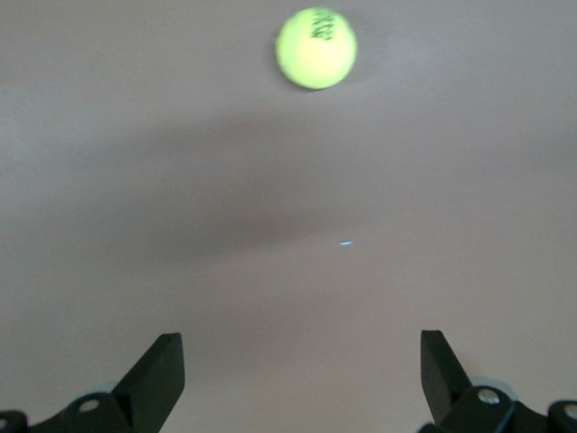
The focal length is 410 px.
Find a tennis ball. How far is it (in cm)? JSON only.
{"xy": [317, 47], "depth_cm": 33.1}
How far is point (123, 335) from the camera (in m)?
0.447
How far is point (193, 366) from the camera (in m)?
0.461
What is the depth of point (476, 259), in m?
0.448
